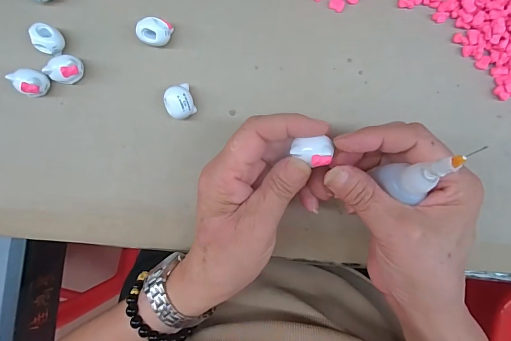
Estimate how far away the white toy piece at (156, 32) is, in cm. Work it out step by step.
Endpoints: (135, 31), (173, 31)
Physical span: about 3.0 cm
Span in pixels = 173 - 135 = 38 px
Focal length: about 340 px
Distance from the camera = focal length * physical span / span in pixels = 340 * 3.0 / 38 = 26.8 cm
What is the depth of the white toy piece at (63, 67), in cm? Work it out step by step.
Endpoints: (41, 69), (84, 69)
Physical span: about 3.3 cm
Span in pixels = 84 - 41 = 43 px
Distance from the camera = focal length * physical span / span in pixels = 340 * 3.3 / 43 = 26.1 cm
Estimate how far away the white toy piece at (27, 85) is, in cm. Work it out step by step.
Endpoints: (5, 75), (49, 89)
Physical span: about 3.6 cm
Span in pixels = sqrt((49 - 5)^2 + (89 - 75)^2) = 46 px
Distance from the camera = focal length * physical span / span in pixels = 340 * 3.6 / 46 = 26.6 cm
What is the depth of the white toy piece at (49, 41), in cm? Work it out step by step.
Endpoints: (29, 38), (64, 38)
Physical span: about 2.8 cm
Span in pixels = 64 - 29 = 35 px
Distance from the camera = focal length * physical span / span in pixels = 340 * 2.8 / 35 = 27.2 cm
